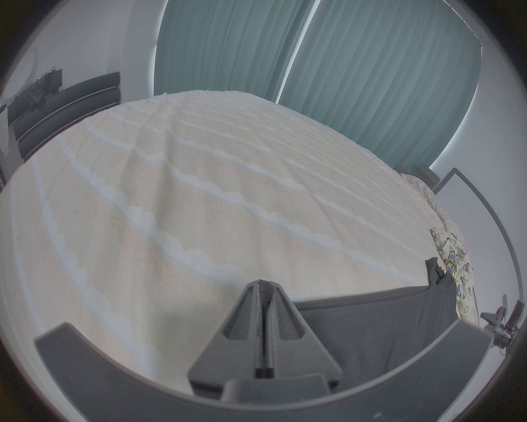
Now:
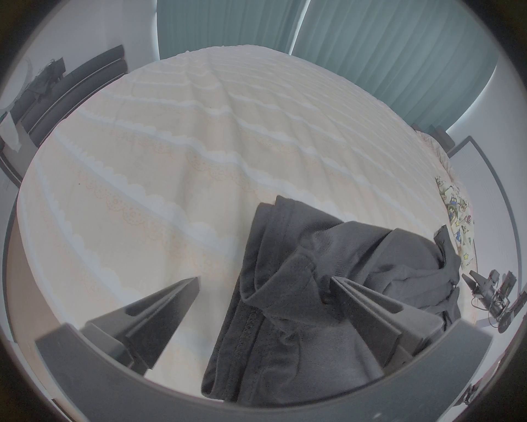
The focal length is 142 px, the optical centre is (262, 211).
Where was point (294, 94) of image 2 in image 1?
[272, 163]
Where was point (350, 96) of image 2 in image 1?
[339, 152]
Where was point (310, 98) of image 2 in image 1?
[293, 167]
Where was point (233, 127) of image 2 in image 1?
[153, 263]
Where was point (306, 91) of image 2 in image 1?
[289, 154]
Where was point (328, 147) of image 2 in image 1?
[317, 274]
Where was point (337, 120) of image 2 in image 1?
[329, 201]
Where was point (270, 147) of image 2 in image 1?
[210, 311]
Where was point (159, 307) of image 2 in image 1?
on the gripper
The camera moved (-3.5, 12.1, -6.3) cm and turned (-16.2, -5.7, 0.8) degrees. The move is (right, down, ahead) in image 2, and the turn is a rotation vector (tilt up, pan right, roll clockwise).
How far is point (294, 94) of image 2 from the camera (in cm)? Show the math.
Match in image 1: (272, 163)
Lens distortion: too large to triangulate
Depth by eye: about 26.1 cm
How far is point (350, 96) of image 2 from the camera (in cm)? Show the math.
Match in image 1: (339, 152)
Lens distortion: too large to triangulate
Depth by eye: about 41.0 cm
